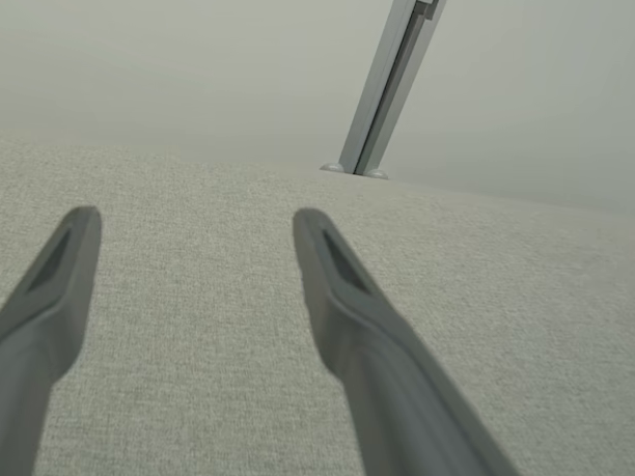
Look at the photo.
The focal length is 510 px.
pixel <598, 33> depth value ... 0.76 m.
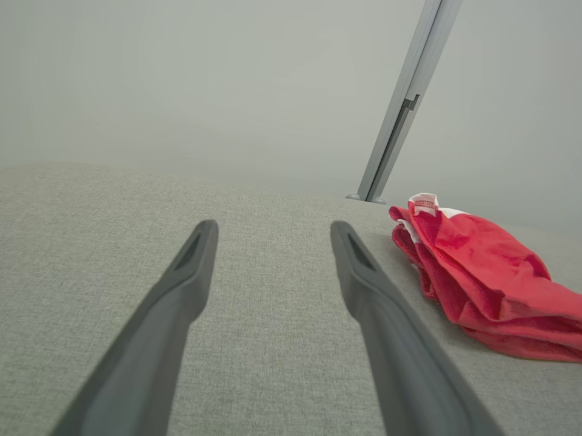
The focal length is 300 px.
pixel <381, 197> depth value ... 0.79 m.
